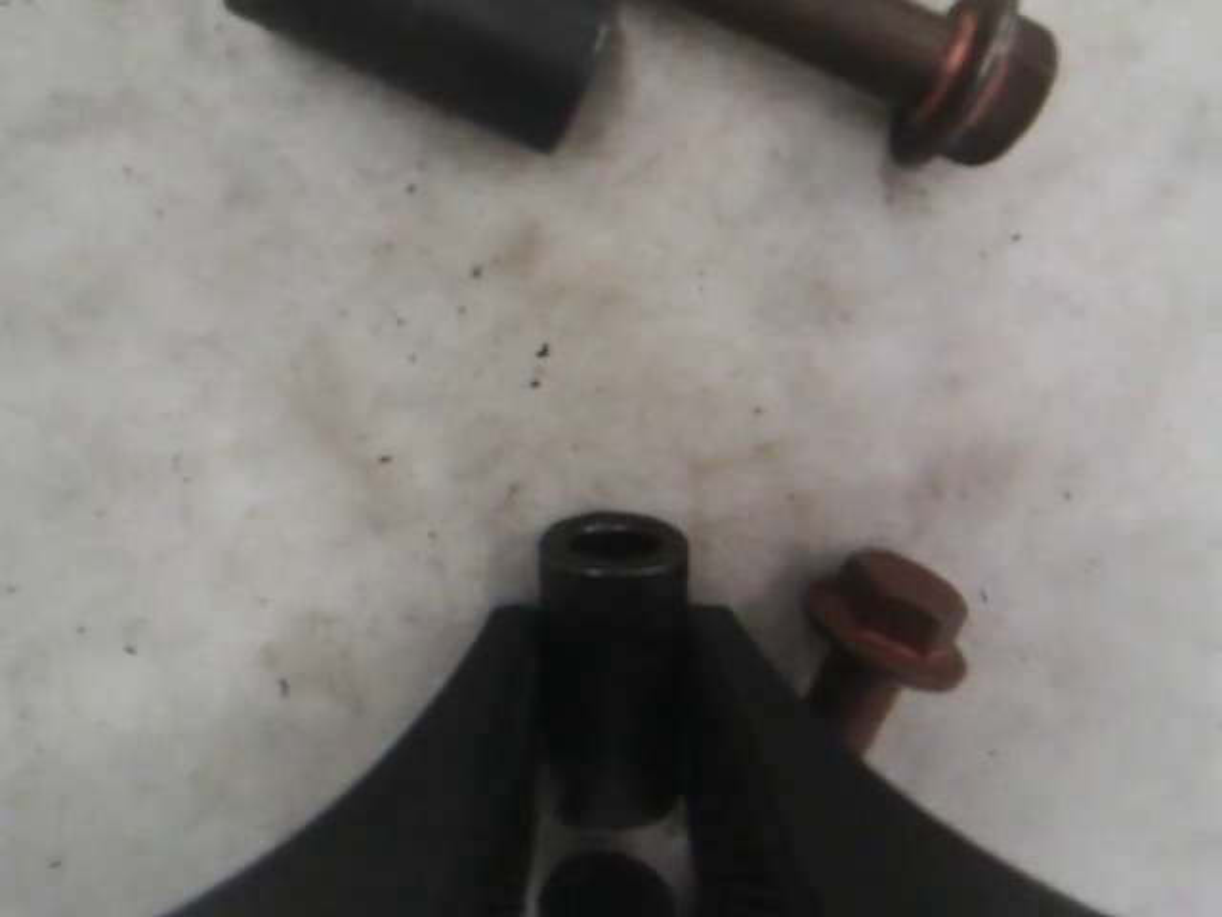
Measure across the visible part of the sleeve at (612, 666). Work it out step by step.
True span ≈ 3.6 cm
Edges: (609, 826), (615, 513)
Apparent span = √((615 - 609)² + (826 - 513)²) = 313 px
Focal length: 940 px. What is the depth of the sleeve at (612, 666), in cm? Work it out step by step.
Distance = focal length × true span / apparent span = 940 × 3.6 / 313 = 10.8 cm
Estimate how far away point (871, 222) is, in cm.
11.2
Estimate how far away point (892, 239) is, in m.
0.11
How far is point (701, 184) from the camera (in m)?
0.11
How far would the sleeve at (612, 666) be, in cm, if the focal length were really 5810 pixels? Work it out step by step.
Distance = focal length × true span / apparent span = 5810 × 3.6 / 313 = 66.8 cm
